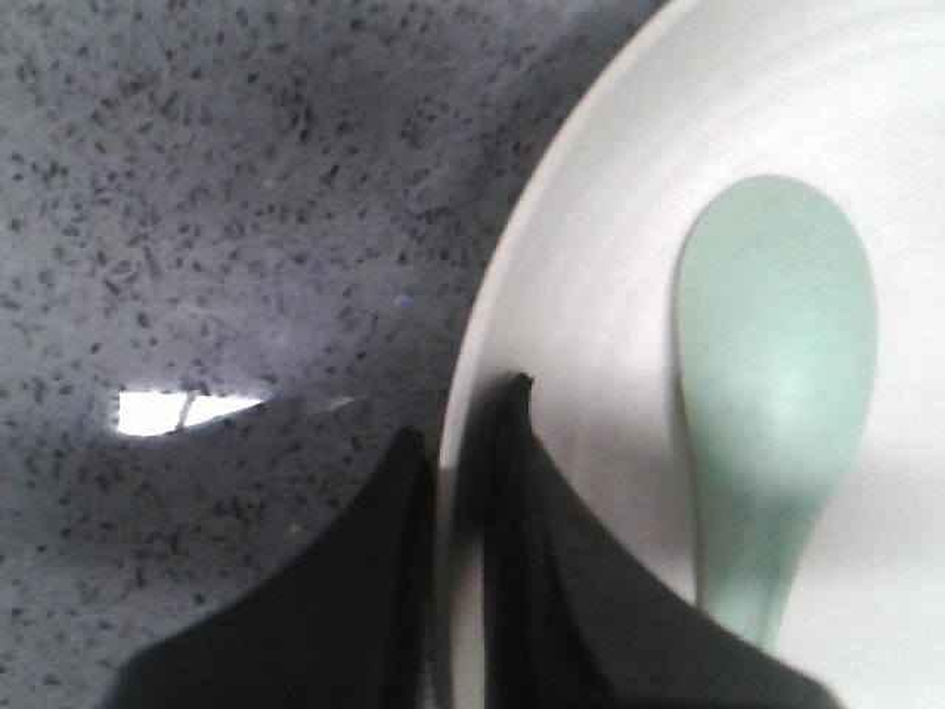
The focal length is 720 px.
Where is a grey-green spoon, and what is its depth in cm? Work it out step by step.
Position in the image: (775, 306)
Edges: (776, 177), (776, 631)
Size in the image = 631 - 177 = 454 px
True size ≈ 9.2 cm
Depth = focal length × true size / size in the image = 720 × 9.2 / 454 = 14.6 cm
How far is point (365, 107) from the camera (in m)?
0.132
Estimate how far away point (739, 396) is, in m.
0.145
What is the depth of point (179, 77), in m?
0.127
